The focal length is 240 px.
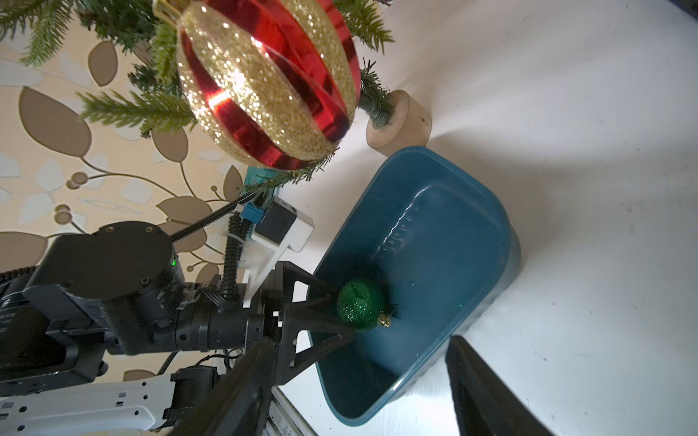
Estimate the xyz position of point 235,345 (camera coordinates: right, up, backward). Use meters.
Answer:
(-0.113, -0.117, -0.233)

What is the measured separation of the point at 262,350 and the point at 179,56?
0.107 metres

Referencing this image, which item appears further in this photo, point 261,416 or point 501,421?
point 261,416

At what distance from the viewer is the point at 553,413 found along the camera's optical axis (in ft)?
0.562

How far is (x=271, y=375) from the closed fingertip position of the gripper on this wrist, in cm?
4.0

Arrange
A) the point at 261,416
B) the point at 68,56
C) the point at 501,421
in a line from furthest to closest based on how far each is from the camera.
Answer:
the point at 68,56 → the point at 261,416 → the point at 501,421

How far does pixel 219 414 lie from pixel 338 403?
23.2cm

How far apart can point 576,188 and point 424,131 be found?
0.550 feet

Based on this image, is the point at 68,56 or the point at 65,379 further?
the point at 68,56

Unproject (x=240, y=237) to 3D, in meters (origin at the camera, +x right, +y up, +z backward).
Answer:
(-0.110, -0.021, -0.236)

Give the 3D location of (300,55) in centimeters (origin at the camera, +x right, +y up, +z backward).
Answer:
(-1.9, 5.2, -8.5)

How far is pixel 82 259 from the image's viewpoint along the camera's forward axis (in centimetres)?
18.0

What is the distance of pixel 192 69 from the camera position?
0.086 m

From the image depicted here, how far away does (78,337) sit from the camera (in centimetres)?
19.3

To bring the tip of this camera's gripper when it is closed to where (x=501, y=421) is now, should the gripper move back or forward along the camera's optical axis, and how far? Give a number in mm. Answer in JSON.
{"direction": "back", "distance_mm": 29}

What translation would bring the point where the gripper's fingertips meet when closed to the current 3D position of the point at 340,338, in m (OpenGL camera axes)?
(-0.014, -0.073, -0.164)

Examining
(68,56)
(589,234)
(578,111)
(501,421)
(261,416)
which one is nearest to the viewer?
(501,421)

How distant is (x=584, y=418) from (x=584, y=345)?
0.140 ft

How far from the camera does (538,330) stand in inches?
7.39

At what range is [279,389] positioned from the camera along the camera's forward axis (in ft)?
1.435

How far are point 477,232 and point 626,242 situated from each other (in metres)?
0.096

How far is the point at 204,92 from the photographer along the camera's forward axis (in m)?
0.088

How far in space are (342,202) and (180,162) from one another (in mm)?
601

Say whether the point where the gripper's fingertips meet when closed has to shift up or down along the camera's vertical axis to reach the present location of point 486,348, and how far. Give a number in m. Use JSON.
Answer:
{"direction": "down", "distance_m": 0.058}

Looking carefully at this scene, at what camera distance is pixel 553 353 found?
0.586 feet

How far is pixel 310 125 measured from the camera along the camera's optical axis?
97 mm

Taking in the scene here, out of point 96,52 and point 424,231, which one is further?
point 96,52
